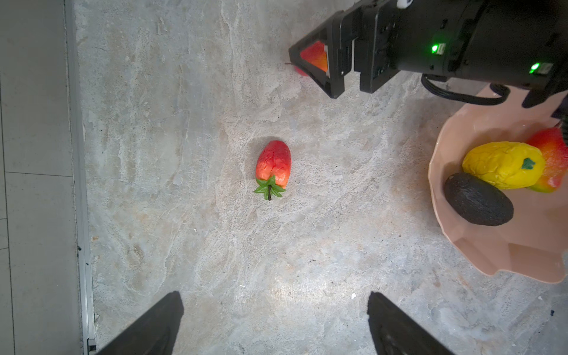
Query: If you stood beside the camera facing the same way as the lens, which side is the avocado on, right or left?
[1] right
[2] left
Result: 1
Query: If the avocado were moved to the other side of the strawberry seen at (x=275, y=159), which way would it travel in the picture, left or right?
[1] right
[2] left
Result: 2
